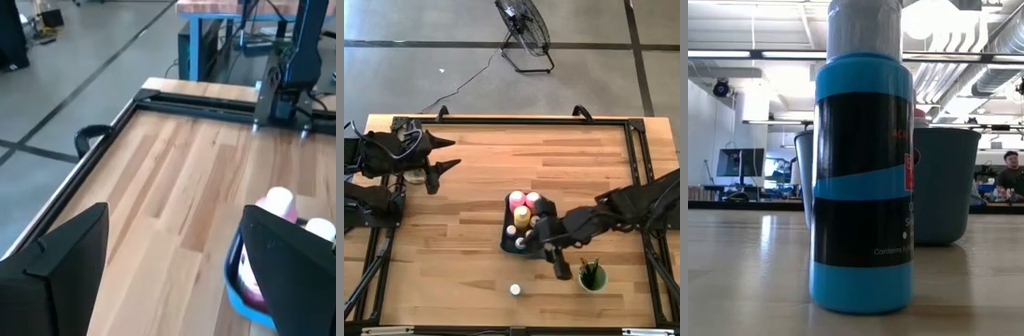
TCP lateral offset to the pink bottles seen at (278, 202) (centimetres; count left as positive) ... -13.5
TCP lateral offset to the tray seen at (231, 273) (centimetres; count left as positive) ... -9.8
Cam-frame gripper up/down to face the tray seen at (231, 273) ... down
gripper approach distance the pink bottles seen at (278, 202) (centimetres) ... 21.2
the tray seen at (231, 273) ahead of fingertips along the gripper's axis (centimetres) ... 23.1
